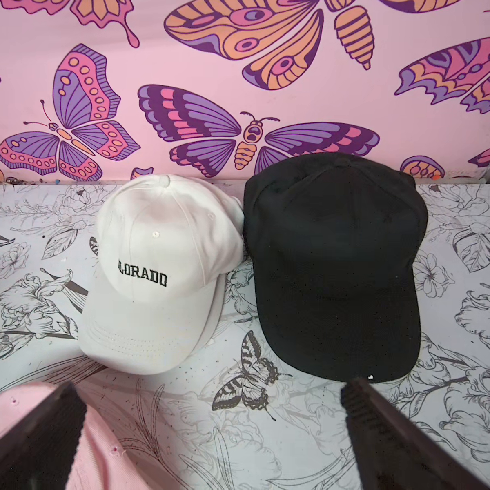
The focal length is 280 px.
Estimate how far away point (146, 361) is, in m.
0.315
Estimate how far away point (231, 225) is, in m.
0.320
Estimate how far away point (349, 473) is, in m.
0.254
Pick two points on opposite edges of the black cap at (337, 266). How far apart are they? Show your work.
Physical span ≈ 17.5 cm
Edge pixels: (253, 263), (411, 269)
Span in pixels = √((411 - 253)² + (269 - 263)²) = 158 px
